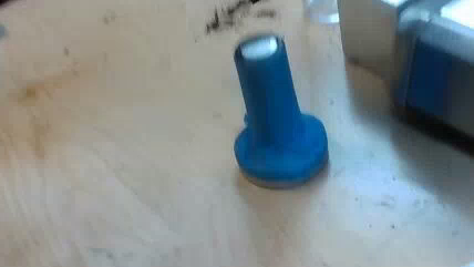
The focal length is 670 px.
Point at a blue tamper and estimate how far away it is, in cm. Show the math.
Pixel: (282, 144)
Edge pixels: (281, 39), (281, 187)
Size in the image = 187 - 39 = 148 px
Real size: about 7.7 cm
Distance = focal length * real size / size in the image = 670 * 7.7 / 148 = 34.9 cm
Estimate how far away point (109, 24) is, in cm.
52.0
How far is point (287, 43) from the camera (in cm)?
45.5
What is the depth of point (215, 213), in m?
0.358
